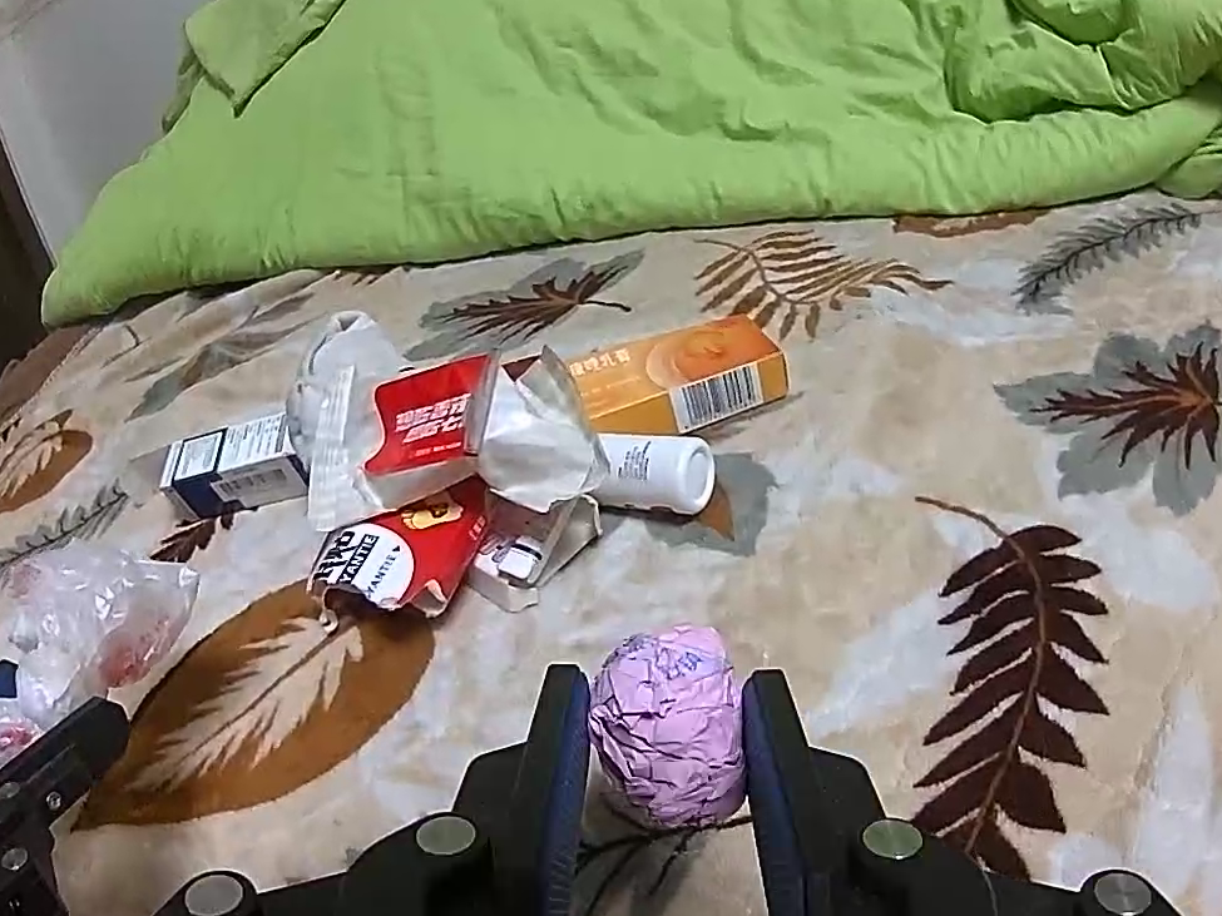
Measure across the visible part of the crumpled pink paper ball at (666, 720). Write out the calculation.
Actual size ≈ 3.3 cm
Opposite edges: (665, 629), (668, 829)
Apparent size = sqrt((668 - 665)^2 + (829 - 629)^2) = 200 px
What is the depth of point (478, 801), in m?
0.092
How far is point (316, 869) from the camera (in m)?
0.201
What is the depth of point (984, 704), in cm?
21.1
